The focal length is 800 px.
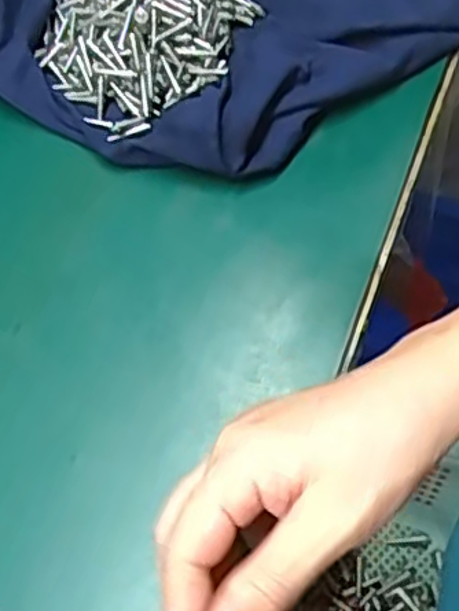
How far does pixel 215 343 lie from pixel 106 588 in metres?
0.12

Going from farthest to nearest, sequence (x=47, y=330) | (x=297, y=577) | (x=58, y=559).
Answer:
(x=47, y=330) > (x=58, y=559) > (x=297, y=577)

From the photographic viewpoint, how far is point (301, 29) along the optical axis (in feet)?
1.43

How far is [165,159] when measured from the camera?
419 millimetres

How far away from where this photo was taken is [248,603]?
0.27 m

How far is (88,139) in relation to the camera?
44.0cm

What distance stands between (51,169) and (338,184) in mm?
158

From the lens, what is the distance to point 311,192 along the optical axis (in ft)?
1.36

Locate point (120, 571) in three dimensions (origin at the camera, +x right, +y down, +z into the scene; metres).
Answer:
(-0.046, 0.111, 0.345)

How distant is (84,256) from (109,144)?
0.07 meters

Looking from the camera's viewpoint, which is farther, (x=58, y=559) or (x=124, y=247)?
(x=124, y=247)

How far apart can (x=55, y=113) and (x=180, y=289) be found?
131 mm

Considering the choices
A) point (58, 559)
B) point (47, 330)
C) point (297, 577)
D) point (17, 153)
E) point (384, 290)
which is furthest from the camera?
point (384, 290)

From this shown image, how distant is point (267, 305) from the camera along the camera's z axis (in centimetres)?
39.1

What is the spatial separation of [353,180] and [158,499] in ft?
0.62

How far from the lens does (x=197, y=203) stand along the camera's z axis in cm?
41.5

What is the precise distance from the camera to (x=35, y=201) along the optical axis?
16.86 inches

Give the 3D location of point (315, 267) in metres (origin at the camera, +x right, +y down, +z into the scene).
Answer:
(0.043, -0.020, 0.397)

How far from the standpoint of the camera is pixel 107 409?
375 millimetres

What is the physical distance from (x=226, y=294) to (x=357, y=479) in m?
0.14

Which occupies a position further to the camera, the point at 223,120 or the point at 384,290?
the point at 384,290

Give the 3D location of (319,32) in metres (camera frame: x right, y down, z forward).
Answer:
(0.050, -0.152, 0.431)

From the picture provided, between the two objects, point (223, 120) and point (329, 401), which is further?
point (223, 120)
